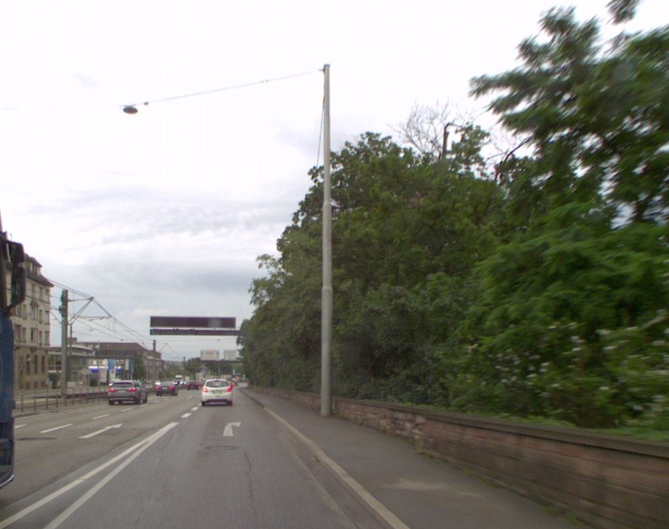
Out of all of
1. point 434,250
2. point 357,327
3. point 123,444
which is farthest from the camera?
point 434,250

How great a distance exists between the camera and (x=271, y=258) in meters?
43.4

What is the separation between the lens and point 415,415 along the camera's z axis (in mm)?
12313

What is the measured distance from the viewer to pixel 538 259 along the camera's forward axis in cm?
1083

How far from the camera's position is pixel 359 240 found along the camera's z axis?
79.8 ft

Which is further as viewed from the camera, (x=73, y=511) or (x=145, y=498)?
(x=145, y=498)

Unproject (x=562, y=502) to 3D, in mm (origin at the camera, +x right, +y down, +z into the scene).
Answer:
(2239, 2362, 6253)

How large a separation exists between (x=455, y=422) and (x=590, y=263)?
3072 mm

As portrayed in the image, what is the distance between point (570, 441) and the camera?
641 centimetres

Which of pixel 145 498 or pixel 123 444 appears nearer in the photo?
pixel 145 498

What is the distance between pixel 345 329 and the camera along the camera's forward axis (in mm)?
19754

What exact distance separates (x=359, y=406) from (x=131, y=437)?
6.68 meters

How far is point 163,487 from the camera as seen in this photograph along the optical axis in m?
7.42

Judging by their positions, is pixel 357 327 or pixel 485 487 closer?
pixel 485 487

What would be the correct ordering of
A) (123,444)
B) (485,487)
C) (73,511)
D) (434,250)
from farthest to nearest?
(434,250)
(123,444)
(485,487)
(73,511)

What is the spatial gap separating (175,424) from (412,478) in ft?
36.4

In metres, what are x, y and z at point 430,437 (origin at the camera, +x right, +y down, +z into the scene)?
(1.56, 2.85, 10.23)

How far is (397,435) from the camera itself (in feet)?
43.9

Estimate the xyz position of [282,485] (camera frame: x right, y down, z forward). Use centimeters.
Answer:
(-68, 289, 779)

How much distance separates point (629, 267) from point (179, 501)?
22.9ft

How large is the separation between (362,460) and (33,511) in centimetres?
522

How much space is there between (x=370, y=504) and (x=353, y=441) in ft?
18.9

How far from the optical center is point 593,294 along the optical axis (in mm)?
9697
